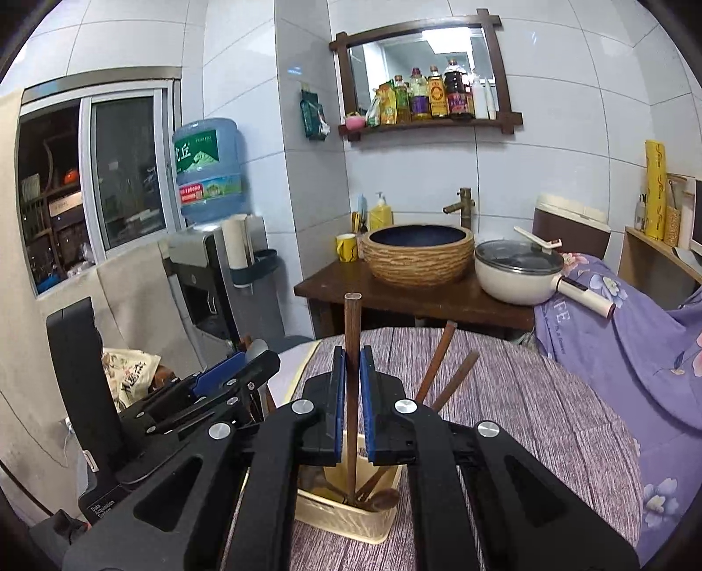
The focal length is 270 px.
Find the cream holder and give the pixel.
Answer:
(351, 518)

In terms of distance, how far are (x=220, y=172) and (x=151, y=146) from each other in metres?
0.468

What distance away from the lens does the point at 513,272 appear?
591 mm

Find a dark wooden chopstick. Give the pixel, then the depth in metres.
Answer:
[352,334], 0.132 metres

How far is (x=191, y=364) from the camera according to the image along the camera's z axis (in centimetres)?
108.3

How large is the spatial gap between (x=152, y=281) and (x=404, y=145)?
1190mm

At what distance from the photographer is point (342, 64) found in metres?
0.934

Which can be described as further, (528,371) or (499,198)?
(499,198)

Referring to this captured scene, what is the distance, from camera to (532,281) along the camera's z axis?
22.28 inches

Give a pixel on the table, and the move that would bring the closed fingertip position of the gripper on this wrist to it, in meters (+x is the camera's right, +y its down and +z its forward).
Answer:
(527,395), offset (0.305, 0.159, 0.236)

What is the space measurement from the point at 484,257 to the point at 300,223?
0.638m

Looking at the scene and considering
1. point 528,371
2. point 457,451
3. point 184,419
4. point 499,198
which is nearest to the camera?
point 457,451

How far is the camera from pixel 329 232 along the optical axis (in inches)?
44.12

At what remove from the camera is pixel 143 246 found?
2.775 ft

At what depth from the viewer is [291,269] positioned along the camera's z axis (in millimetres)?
1023

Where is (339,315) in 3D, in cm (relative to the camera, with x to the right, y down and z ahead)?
(-4.2, 11.8, 98.8)

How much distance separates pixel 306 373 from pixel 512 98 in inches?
45.18

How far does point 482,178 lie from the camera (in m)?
0.914

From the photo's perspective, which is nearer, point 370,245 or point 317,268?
point 370,245

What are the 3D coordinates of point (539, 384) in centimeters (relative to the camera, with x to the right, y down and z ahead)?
(34.5, 18.4, 37.9)
